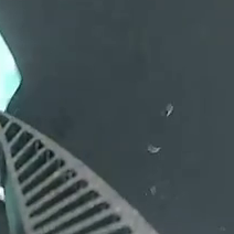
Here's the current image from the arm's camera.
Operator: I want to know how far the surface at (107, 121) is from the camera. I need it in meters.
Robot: ~0.354 meters
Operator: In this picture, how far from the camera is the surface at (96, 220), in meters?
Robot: ~0.096 meters
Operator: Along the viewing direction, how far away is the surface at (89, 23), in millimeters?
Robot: ~363 millimeters
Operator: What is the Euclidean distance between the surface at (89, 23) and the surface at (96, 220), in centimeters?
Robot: ~28.2 centimeters
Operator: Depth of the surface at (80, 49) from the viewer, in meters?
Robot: ~0.354 meters
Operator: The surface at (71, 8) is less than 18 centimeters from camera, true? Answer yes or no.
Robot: no
